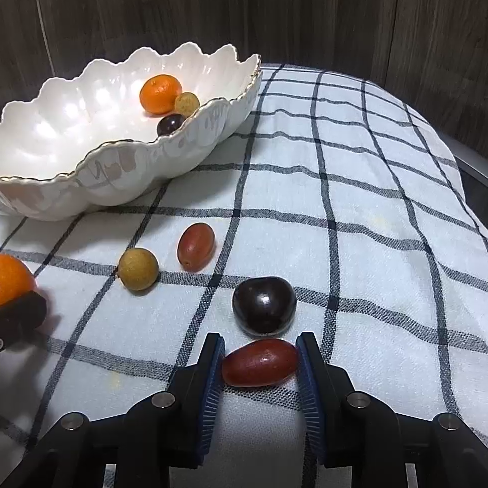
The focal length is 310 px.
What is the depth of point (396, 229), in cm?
17.6
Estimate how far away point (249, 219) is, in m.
0.19
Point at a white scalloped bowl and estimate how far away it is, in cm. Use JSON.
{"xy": [72, 151], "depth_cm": 25.6}
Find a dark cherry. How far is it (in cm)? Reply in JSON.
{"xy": [264, 302], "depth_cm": 12.9}
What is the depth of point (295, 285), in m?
0.16
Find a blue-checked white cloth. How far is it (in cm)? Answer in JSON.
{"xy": [334, 192], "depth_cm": 20.4}
